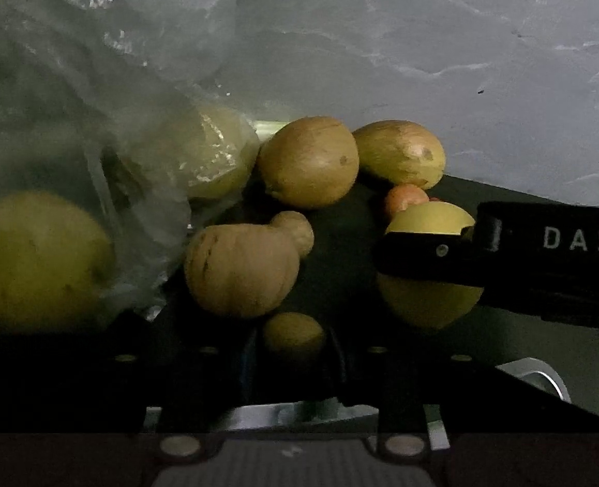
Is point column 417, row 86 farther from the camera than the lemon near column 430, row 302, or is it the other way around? Point column 417, row 86.
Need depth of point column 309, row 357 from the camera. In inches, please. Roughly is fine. It's about 5 in away.
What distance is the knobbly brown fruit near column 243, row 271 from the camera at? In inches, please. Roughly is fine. Depth: 6 in.
